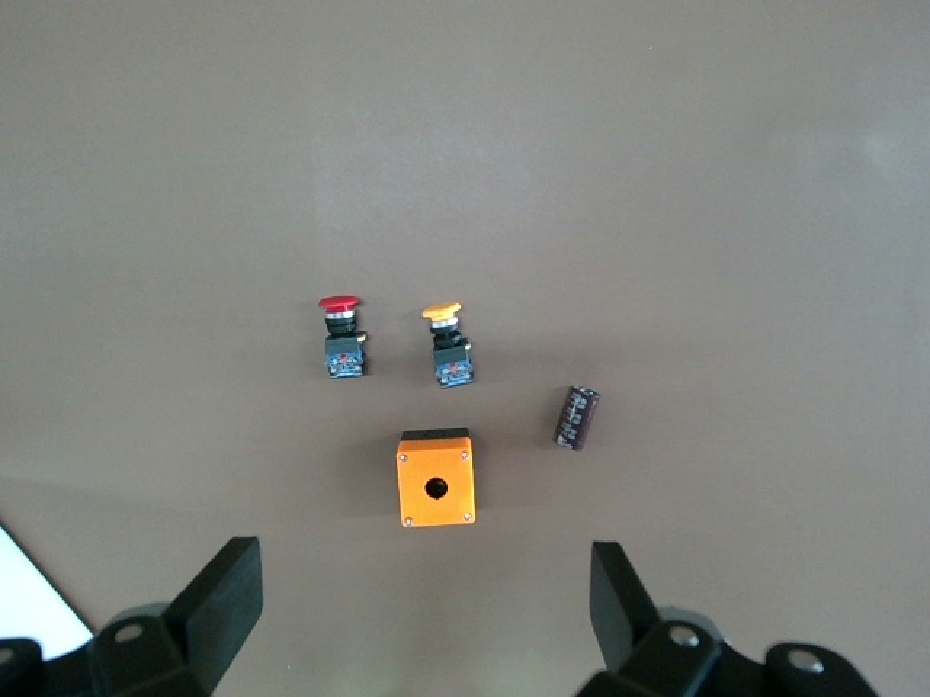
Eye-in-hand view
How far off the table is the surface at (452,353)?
26 millimetres
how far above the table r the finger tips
418 millimetres
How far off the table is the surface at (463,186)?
0 millimetres
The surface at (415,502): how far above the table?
62 millimetres
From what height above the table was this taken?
567 millimetres
